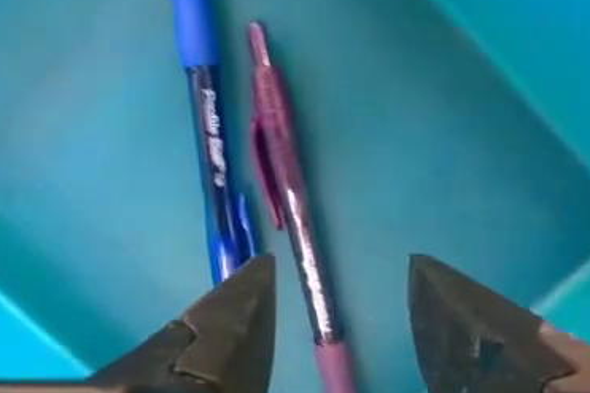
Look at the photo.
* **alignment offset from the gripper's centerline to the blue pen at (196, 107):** 4.2 cm left, 2.7 cm up
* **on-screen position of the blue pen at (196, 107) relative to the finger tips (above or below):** above
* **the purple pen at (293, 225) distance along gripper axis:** 5.1 cm
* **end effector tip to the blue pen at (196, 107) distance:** 7.3 cm
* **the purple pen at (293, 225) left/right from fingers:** 1.4 cm left
